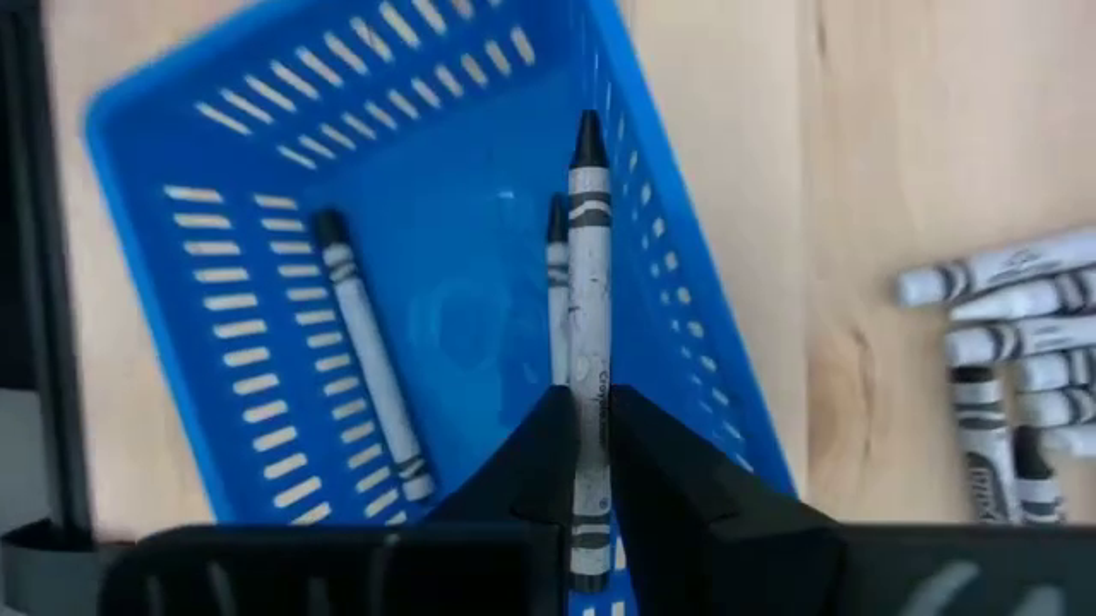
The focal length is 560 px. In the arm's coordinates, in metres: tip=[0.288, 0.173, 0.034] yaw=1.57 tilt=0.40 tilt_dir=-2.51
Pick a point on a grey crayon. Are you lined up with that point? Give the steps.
Grey crayon: pixel (589, 325)
Where the gripper would land: (623, 373)
Gap right in the picture ≈ -0.001 m
Gap up in the picture ≈ 0.016 m
Picture right, in the arm's axes = (cos(yaw), sin(yaw)) = (cos(1.57), sin(1.57)) = (0.001, 1.000)
Picture up, in the arm's axes = (-sin(yaw), cos(yaw)) = (-1.000, 0.001)
Move = gap right × picture right + gap up × picture up = -0.001 × (0.001, 1.000) + 0.016 × (-1.000, 0.001) = (-0.016, -0.001) m
Goal = tip + move = (0.288, 0.173) + (-0.016, -0.001) = (0.272, 0.172) m
Length of the move = √((-0.016)² + (-0.001)²) = 0.016 m
Lined up (within 0.02 m)? 0.016 < 0.02, so yes
